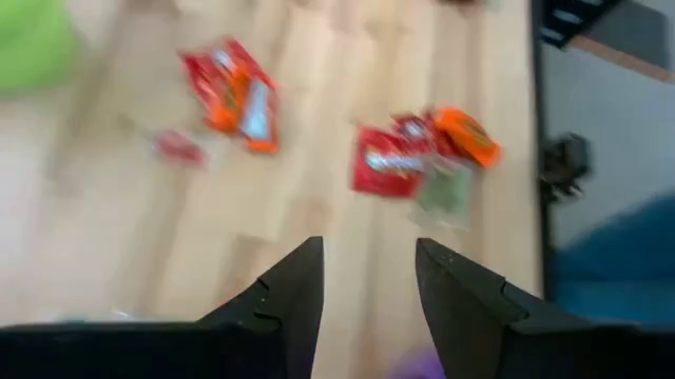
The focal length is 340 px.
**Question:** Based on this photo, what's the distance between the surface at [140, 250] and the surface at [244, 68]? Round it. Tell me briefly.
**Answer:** 0.20 m or so.

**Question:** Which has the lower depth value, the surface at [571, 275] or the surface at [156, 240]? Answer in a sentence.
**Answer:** The nearer one is the surface at [156, 240].

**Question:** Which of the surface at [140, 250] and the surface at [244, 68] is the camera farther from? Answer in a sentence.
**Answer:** The more distant is the surface at [244, 68].

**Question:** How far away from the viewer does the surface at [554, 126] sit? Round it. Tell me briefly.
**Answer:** Approximately 0.43 m.

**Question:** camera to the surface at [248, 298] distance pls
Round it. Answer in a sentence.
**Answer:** The camera is 0.07 m from the surface at [248, 298].

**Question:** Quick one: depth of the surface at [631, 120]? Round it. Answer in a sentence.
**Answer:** It's 1.53 m away.

